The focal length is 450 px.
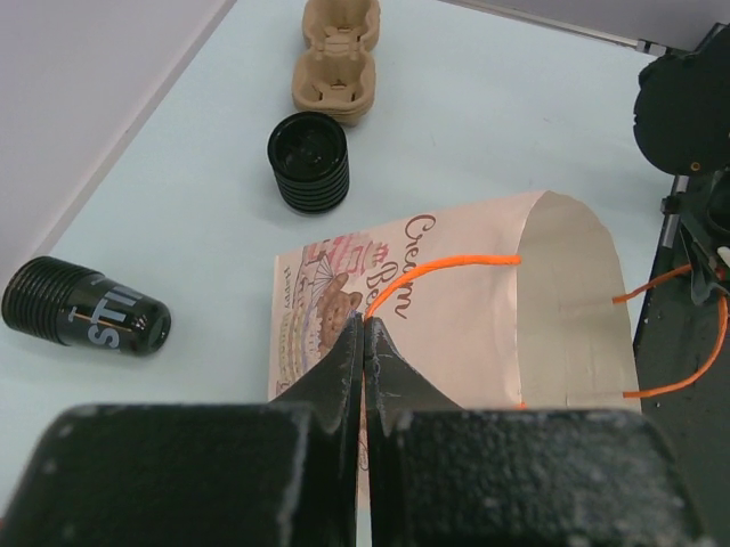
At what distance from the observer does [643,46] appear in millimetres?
654

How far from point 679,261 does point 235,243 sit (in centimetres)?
53.2

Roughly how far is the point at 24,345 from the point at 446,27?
0.718 m

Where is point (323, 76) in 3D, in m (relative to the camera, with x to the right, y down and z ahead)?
(-0.063, -0.274, 0.607)

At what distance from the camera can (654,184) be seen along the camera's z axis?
55.3 centimetres

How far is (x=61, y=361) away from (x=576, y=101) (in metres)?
0.737

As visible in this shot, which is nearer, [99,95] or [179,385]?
[179,385]

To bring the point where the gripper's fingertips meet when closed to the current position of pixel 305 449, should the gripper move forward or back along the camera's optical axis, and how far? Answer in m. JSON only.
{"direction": "back", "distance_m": 0.112}

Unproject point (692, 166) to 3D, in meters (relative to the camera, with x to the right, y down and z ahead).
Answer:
(0.159, -0.054, 0.217)

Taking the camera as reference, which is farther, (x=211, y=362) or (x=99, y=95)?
(x=99, y=95)

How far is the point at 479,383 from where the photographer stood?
226 millimetres

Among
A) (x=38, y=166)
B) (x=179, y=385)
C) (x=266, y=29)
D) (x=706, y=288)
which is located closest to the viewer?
(x=706, y=288)

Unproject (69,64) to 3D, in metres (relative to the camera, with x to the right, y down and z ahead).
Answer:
(-0.369, -0.262, 0.543)

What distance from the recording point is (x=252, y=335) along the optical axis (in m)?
0.516

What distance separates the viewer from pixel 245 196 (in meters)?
0.585

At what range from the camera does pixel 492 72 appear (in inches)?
24.96

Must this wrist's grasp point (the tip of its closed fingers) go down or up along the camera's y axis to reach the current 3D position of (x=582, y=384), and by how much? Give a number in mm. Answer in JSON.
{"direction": "down", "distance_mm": 67}

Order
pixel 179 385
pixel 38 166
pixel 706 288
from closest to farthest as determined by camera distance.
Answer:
pixel 706 288, pixel 179 385, pixel 38 166

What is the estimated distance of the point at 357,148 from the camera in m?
0.599

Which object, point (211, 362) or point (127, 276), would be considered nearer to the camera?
point (211, 362)

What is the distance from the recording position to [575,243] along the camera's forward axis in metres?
0.284

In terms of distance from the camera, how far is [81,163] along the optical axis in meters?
0.608

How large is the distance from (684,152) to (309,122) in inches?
15.36

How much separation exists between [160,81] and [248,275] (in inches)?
14.42

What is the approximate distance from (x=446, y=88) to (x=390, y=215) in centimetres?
21.8

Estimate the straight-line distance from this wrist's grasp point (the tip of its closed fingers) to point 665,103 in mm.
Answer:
191

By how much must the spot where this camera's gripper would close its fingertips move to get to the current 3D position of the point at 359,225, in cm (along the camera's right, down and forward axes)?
(-1.0, -8.3, 40.9)
